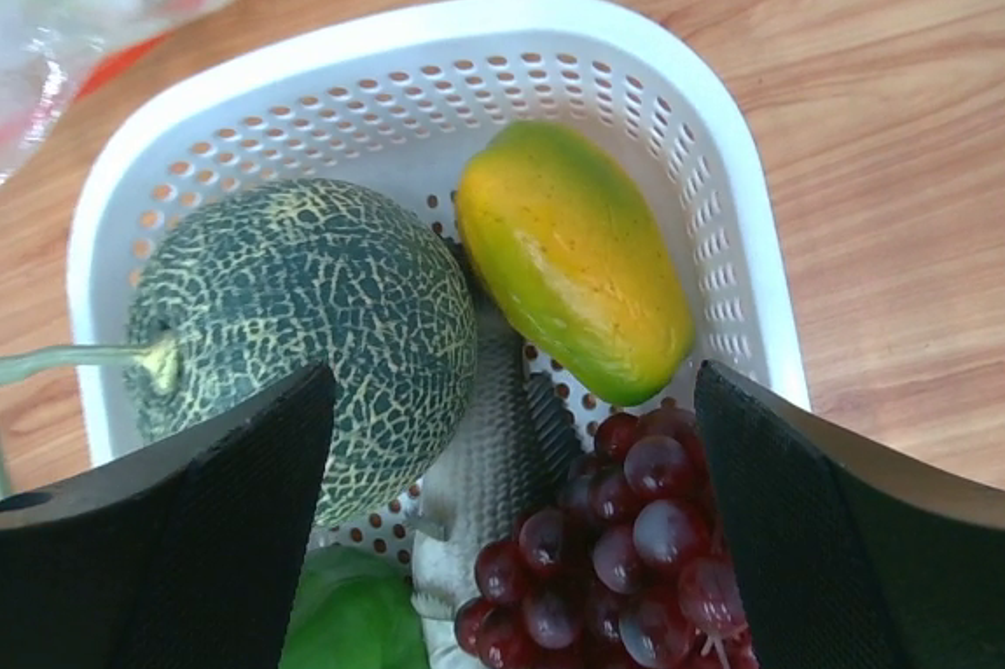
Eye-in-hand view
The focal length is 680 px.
Could you work out how the yellow-green fake fruit seen at (560,233) must move to reach the bumpy grey-green ball seen at (289,273), in terms of the camera's left/right, up/down and forward/back? Answer in centimetres. Count right and down and forward as positive.
Answer: -7.8, 1.3, -2.5
To get to the yellow-green fake fruit seen at (560,233) in this view, which way must the white basket seen at (381,102) slide, left or right?
Answer: right
Is the yellow-green fake fruit seen at (560,233) narrow enough to fit between gripper fingers that open to 4 centimetres? (yes/no)
Answer: No.
Against the white basket seen at (381,102), is the bumpy grey-green ball down or up in the picture?
Answer: down
